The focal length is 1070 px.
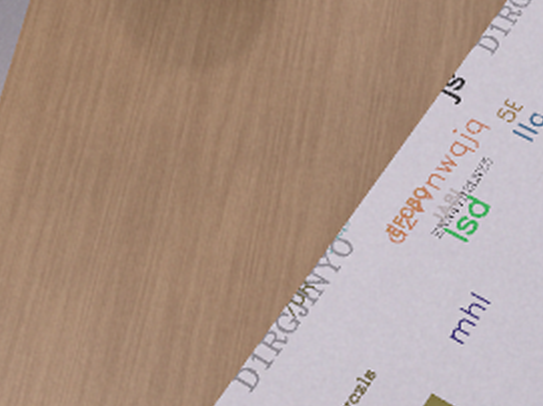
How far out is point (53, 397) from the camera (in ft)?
0.973

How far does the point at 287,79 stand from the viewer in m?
0.326

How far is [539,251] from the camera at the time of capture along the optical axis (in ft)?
0.886

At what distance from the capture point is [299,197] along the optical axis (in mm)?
306
